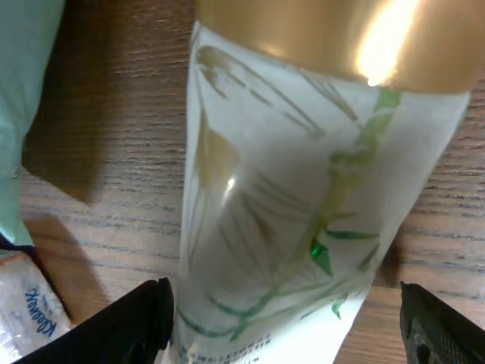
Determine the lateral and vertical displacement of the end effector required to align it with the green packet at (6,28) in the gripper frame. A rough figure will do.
left 0.07 m, up 0.07 m
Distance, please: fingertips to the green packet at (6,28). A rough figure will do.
0.10 m
